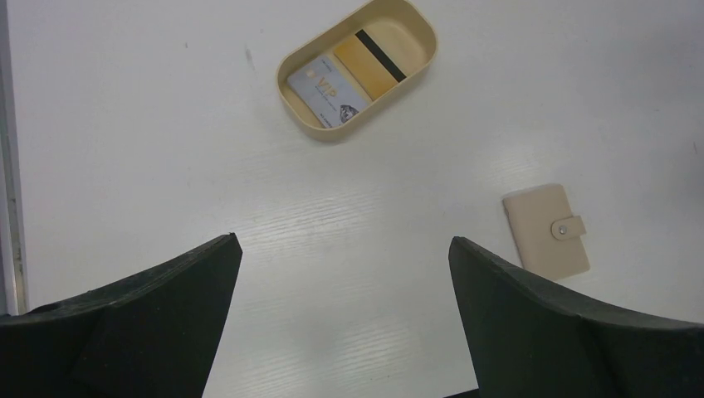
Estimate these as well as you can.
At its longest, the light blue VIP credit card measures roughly 79 mm.
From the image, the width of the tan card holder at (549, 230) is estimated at 87 mm.
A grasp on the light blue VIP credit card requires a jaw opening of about 52 mm.
